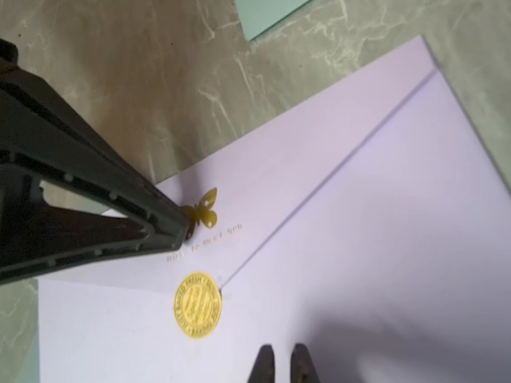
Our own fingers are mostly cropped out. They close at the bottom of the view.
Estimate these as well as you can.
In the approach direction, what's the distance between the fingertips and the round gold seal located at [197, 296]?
The round gold seal located at [197, 296] is 3.6 cm ahead.

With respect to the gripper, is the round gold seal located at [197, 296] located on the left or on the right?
Confirmed: left.

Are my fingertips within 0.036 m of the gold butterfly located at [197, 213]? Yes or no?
no

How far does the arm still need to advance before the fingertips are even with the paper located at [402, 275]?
1.3 cm ahead.

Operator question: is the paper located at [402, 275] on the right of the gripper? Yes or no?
yes

